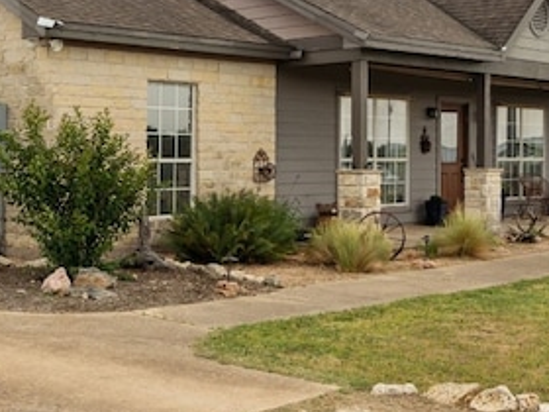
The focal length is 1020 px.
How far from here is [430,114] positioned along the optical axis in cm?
2029

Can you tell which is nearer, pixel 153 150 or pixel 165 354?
pixel 165 354

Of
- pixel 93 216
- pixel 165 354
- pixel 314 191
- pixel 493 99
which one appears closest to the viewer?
pixel 165 354

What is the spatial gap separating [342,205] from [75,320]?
654cm

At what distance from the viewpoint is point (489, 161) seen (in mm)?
17535

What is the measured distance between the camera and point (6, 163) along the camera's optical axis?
11546 mm

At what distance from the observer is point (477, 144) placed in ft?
67.1

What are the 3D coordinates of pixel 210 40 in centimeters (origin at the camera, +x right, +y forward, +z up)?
(-93, 1471, 241)

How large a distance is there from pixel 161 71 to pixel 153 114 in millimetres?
632

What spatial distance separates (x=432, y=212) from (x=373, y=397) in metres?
13.5

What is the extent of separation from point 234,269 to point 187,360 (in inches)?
199

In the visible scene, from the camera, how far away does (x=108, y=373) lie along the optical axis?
7245 mm

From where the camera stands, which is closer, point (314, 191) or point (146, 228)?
point (146, 228)

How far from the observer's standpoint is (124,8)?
1437cm

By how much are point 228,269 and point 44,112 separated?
3.15 m

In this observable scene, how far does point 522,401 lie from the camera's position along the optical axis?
6466 mm

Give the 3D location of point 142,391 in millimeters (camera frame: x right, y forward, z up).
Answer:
(-867, 6728, -1208)

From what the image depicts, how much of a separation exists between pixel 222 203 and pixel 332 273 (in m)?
1.82

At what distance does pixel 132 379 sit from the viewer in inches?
278

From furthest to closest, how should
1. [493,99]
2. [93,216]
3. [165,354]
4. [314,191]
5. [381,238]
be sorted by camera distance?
[493,99] > [314,191] > [381,238] > [93,216] > [165,354]

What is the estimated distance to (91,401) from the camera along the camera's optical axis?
6.47 m

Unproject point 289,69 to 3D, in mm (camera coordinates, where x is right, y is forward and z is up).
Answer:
(242, 16812, 2253)

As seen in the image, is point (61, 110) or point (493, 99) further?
point (493, 99)
